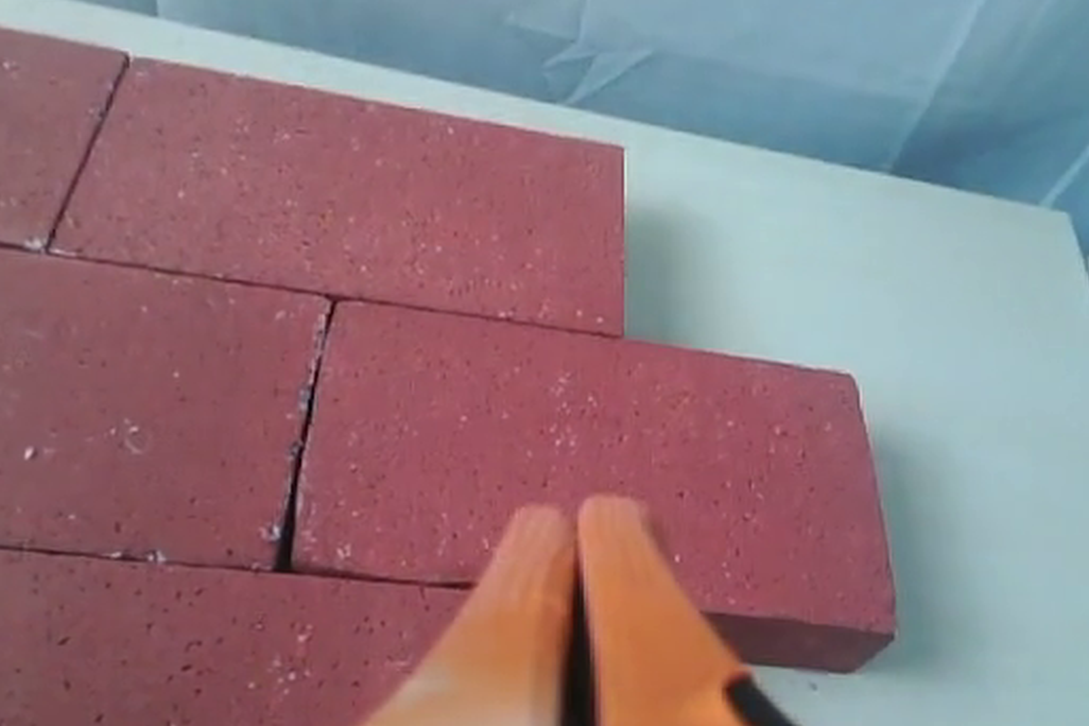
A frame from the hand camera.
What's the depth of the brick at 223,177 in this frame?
The brick at 223,177 sits 45.6 cm from the camera.
